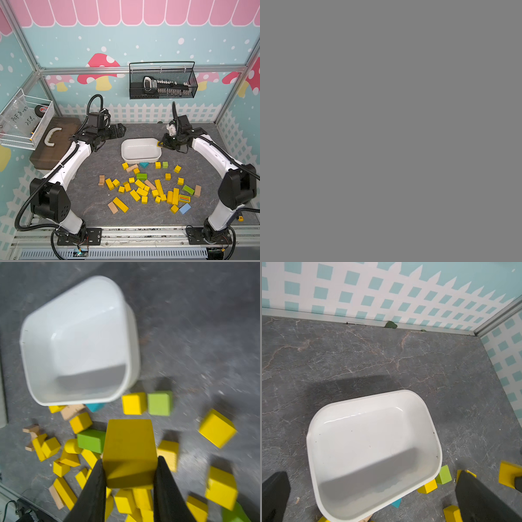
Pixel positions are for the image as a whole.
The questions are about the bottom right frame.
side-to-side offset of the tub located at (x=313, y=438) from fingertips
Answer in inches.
Left: 3.5 inches.
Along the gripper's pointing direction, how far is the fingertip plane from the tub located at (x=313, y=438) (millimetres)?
144 millimetres.
